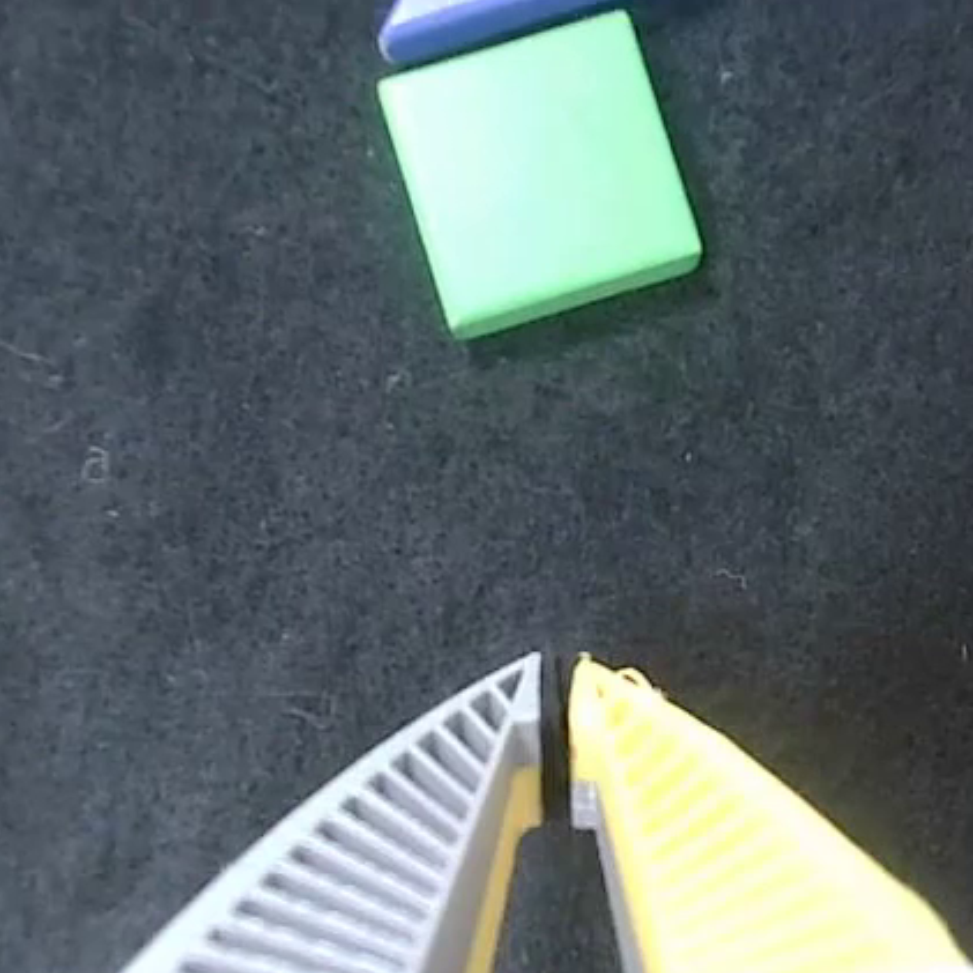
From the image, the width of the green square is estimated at 1.5 inches.
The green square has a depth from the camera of 6.0 inches.
